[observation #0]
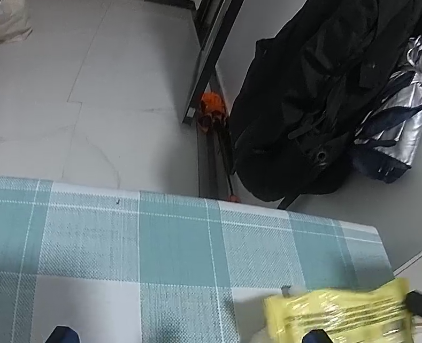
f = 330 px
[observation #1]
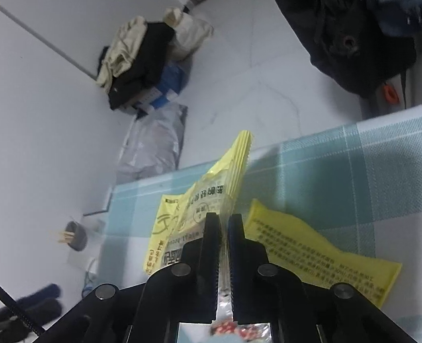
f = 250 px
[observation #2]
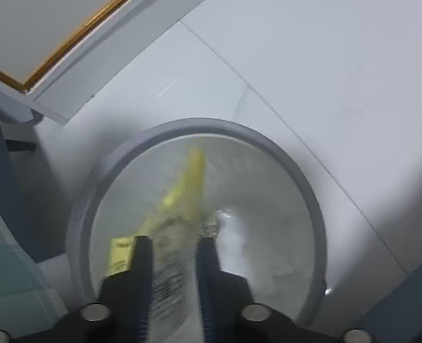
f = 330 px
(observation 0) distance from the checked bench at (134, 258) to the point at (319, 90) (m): 0.310
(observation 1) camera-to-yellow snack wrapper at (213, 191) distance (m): 0.154
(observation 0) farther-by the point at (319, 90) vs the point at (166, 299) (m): 0.184
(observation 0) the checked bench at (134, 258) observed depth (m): 0.228
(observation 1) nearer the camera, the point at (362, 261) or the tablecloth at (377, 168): point at (362, 261)
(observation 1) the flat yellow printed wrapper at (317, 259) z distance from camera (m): 0.143
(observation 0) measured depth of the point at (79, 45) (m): 1.303
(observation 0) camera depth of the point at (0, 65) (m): 1.043
